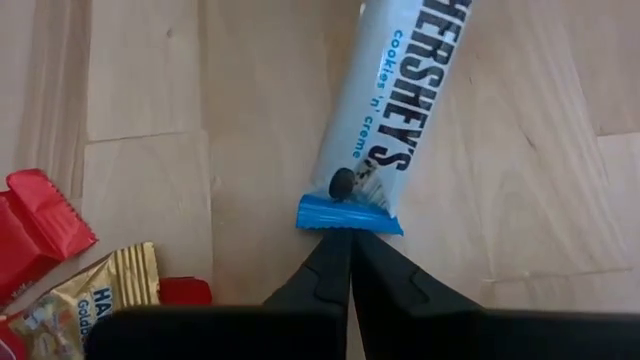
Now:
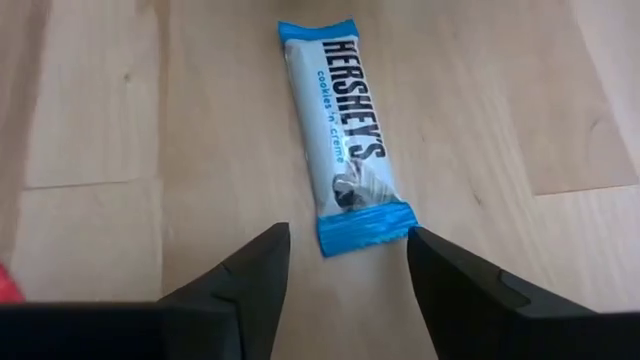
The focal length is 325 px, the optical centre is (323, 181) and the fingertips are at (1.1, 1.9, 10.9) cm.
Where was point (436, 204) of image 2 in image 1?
[483, 149]
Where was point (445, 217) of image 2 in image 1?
[493, 163]
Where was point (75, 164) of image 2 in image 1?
[128, 118]
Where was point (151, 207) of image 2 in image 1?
[198, 157]
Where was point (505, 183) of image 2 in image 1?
[562, 125]
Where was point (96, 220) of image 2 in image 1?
[150, 169]
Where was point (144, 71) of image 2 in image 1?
[185, 26]
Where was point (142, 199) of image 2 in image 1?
[190, 149]
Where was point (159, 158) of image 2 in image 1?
[202, 110]
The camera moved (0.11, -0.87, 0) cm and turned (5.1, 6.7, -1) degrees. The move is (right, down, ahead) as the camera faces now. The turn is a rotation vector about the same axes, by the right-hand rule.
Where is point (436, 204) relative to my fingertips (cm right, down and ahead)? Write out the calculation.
Match in image 1: (483, 149)
Lens distortion: small
With the camera's turn undone = (483, 149) rotated by (-5.1, -6.7, 1) degrees = (438, 181)
Shift in y = 181 − 204 = -23 px
Pixels from centre = 181 − 181 = 0 px
Depth = (focal length × move down − pixels from centre × move ahead) ÷ shift = (325 × (-0.87) − 0 × 0) ÷ (-23) = (-282.75 − 0) ÷ (-23) = -282.75 ÷ (-23) = 12.3 cm
Right of the camera = (x − centre x) × depth ÷ focal length = (436 − 323) × 12.3 ÷ 325 = 4.3 cm
Down from the camera = (y − centre y) × depth ÷ focal length = (204 − 181) × 12.3 ÷ 325 = 0.9 cm
From the fingertips = (right, down, depth) − fingertips = (4.3, 0.9, 12.3) − (1.1, 1.9, 10.9) = (3.2, -1.0, 1.4) cm
Between the fingers? no
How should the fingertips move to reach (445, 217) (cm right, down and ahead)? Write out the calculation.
Match in image 1: (493, 163)
Lens distortion: small
With the camera's turn undone = (493, 163) rotated by (-5.1, -6.7, 1) degrees = (447, 195)
Shift in y = 195 − 217 = -22 px
Pixels from centre = 195 − 181 = 14 px
Depth = (focal length × move down − pixels from centre × move ahead) ÷ shift = (325 × (-0.87) − 14 × 0) ÷ (-22) = (-282.75 − 0) ÷ (-22) = -282.75 ÷ (-22) = 12.9 cm
Right of the camera = (x − centre x) × depth ÷ focal length = (445 − 323) × 12.9 ÷ 325 = 4.8 cm
Down from the camera = (y − centre y) × depth ÷ focal length = (217 − 181) × 12.9 ÷ 325 = 1.4 cm
From the fingertips = (right, down, depth) − fingertips = (4.8, 1.4, 12.9) − (1.1, 1.9, 10.9) = (3.7, -0.5, 2.0) cm
Between the fingers? no
